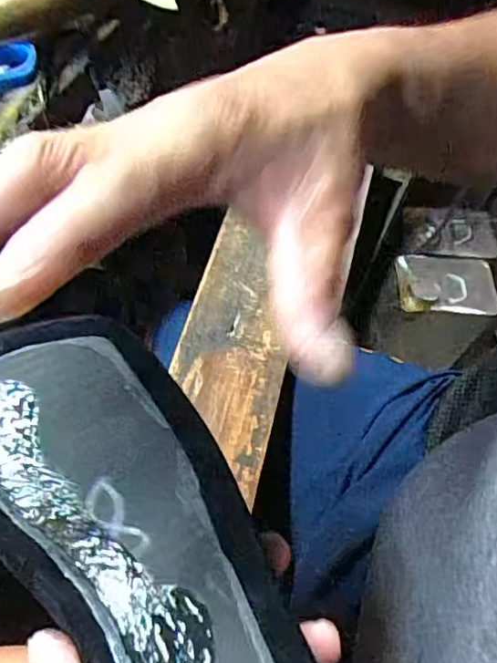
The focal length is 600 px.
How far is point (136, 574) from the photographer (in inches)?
8.23

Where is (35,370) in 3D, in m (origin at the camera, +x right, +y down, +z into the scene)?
(-0.099, 0.018, 0.273)

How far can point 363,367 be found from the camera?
51.3cm

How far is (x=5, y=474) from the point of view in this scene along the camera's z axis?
0.784 ft

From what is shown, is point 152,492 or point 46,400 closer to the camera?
point 152,492

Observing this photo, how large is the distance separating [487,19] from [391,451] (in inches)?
10.83

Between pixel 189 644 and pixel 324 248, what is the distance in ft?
0.456

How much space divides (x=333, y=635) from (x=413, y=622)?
92mm

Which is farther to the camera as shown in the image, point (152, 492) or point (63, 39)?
point (63, 39)

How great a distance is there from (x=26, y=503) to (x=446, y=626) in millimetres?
189

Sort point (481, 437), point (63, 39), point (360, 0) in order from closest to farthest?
point (481, 437)
point (63, 39)
point (360, 0)

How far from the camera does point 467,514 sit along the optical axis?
286 millimetres

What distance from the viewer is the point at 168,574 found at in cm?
21.0

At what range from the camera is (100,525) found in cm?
22.4

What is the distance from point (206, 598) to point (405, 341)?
80.2 cm

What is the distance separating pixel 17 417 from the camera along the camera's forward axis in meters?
0.257

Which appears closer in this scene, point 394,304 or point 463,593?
point 463,593

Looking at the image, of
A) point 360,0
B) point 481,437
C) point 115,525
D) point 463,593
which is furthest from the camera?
point 360,0

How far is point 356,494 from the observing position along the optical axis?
0.428 metres

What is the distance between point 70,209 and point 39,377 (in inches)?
5.06

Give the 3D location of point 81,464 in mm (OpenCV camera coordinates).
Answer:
(-70, 56, 246)

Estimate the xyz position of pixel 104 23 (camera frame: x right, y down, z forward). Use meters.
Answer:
(-0.105, -0.221, 0.451)

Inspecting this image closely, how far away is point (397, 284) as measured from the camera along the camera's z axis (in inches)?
37.34
